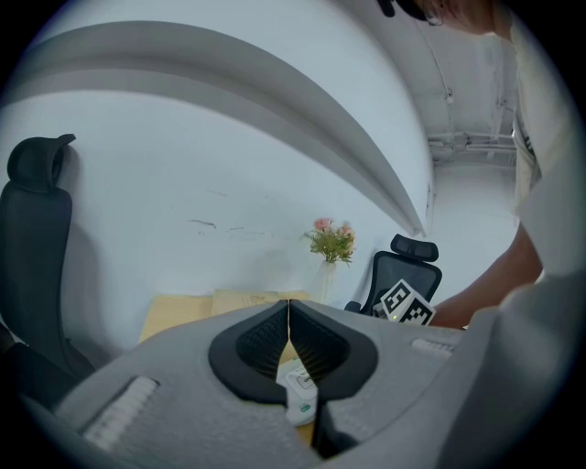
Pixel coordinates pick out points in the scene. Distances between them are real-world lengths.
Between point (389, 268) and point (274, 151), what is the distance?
1.063 m

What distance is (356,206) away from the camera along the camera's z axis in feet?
2.501

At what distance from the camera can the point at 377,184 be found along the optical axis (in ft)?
2.850

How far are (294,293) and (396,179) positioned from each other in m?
0.915

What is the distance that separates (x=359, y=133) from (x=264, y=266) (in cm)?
67.2

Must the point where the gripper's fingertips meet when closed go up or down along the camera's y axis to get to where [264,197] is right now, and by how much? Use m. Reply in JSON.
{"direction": "up", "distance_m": 0.177}

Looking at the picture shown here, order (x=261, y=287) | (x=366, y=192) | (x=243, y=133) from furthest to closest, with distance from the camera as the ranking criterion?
1. (x=366, y=192)
2. (x=261, y=287)
3. (x=243, y=133)

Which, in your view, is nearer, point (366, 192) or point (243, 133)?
point (243, 133)

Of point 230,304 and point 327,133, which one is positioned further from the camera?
point 327,133

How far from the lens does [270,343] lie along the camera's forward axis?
2.96 inches

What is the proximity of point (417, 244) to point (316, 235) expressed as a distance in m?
0.981

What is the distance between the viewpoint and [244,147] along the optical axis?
15.31 inches

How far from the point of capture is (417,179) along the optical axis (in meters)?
1.033

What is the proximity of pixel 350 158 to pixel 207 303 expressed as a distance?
2.990ft

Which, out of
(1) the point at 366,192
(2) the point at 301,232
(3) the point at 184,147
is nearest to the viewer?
(3) the point at 184,147

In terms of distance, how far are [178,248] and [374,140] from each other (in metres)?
0.853

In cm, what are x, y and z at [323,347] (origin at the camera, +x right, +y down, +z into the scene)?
(1.7, 6.4, 6.3)

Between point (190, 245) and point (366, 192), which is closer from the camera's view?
point (190, 245)

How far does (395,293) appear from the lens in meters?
0.208

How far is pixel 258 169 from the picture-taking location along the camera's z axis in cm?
43.1

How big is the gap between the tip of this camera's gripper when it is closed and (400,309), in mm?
182

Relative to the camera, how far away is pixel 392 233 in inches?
46.96

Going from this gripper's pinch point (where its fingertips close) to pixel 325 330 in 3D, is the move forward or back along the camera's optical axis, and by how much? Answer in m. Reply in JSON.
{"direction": "back", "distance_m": 0.046}

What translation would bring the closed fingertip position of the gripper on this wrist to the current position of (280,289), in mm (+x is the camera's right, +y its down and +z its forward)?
(-59, 189, 462)

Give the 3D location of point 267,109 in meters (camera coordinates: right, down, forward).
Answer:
(-0.088, -0.444, 0.393)

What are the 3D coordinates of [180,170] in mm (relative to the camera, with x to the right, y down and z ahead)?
(-316, -177, 308)

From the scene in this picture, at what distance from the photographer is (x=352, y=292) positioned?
0.955 metres
